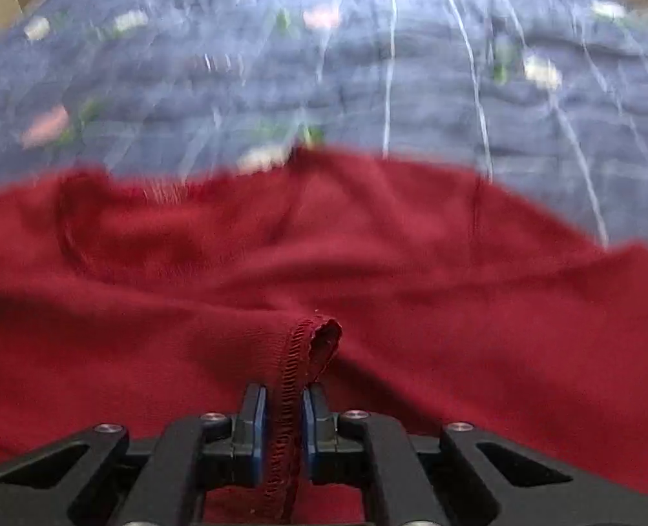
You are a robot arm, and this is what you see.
The depth of the bedspread seen at (x=407, y=59) is 14.6 inches.
Along the camera's viewing axis, the spot at pixel (x=191, y=279) is 9.6 inches out.
The z-distance from the camera to the spot at pixel (x=4, y=96) is 16.9 inches.
Between the spot at pixel (x=592, y=162) and the spot at pixel (x=35, y=321), the one closer to the camera is the spot at pixel (x=35, y=321).
In this image, the depth of the spot at pixel (x=44, y=525) is roughly 2.0 inches.
